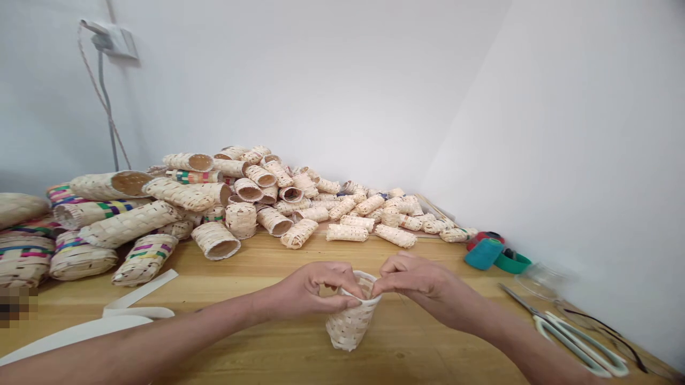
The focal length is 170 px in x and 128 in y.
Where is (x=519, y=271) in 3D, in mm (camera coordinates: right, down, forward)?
(471, 273, 444)

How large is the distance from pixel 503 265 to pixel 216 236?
2.344 ft

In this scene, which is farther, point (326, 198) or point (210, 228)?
point (326, 198)

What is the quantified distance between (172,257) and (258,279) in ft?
0.64

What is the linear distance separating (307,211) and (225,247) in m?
0.23

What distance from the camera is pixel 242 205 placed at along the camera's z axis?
0.40 meters

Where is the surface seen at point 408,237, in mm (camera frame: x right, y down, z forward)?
(188, 161, 467)

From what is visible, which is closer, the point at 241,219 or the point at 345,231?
the point at 241,219

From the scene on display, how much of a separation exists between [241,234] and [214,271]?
0.11 m

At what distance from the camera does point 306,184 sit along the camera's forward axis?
1.903ft

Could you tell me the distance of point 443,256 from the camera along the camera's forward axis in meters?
0.49

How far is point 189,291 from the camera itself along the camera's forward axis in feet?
0.93

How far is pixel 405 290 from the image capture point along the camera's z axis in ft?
0.66

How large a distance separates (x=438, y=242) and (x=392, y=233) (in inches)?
8.21

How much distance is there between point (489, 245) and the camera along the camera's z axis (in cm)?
41.8

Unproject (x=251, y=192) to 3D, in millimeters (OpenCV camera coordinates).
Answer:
(-271, -3, 517)

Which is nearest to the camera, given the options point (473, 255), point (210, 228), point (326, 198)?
point (210, 228)

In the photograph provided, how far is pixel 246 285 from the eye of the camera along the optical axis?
30.3 cm

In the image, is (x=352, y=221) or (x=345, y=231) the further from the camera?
(x=352, y=221)

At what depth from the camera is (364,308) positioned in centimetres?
20.1

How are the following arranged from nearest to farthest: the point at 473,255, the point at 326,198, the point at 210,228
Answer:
the point at 210,228 → the point at 473,255 → the point at 326,198

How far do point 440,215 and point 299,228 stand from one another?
0.55 m

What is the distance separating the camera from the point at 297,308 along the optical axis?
0.18 m
